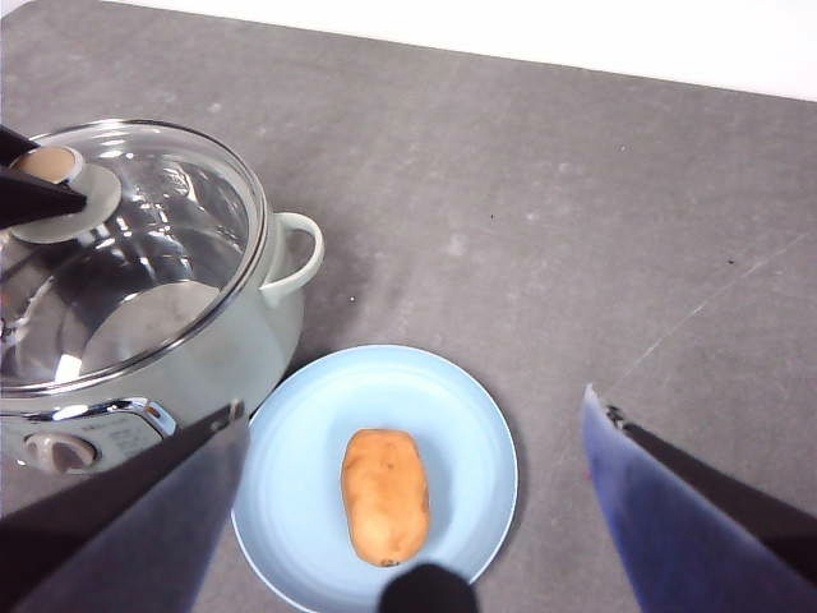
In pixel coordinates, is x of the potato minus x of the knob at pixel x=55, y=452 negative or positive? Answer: Positive
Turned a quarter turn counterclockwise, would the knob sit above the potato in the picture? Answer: No
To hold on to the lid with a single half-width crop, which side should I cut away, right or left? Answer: Right
